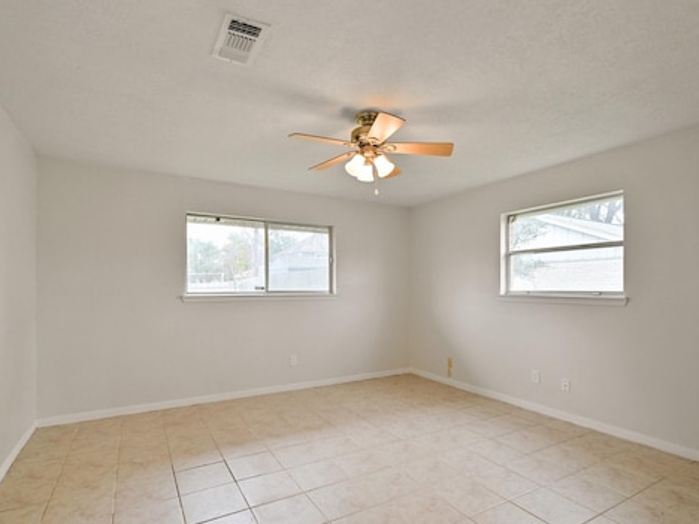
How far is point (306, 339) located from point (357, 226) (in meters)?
1.59

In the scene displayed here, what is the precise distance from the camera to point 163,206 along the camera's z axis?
151 inches

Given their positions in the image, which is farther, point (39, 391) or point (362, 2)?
point (39, 391)

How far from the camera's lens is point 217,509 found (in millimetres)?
2043

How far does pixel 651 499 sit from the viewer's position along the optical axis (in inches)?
85.8

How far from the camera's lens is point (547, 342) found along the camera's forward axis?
367cm

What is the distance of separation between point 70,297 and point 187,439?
5.53 ft

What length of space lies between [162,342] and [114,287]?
2.25 ft

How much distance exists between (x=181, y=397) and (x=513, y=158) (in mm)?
3890

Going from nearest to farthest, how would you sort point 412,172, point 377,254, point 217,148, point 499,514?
1. point 499,514
2. point 217,148
3. point 412,172
4. point 377,254

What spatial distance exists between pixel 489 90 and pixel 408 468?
95.4 inches

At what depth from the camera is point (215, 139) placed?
117 inches

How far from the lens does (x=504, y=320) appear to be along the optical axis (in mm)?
4082

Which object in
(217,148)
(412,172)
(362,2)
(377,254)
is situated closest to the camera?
(362,2)

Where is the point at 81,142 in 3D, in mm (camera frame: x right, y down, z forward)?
(-2101, -928, 3020)

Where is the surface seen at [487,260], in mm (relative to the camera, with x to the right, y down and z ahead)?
(1518, -7, 4281)

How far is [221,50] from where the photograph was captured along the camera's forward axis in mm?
1871

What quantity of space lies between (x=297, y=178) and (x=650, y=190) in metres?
3.02

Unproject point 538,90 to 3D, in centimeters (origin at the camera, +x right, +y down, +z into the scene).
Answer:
(108, -98, 228)

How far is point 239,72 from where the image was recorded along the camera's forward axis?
2067 millimetres

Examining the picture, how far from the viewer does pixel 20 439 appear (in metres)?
2.75

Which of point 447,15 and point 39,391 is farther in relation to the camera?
point 39,391

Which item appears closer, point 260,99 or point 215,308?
point 260,99
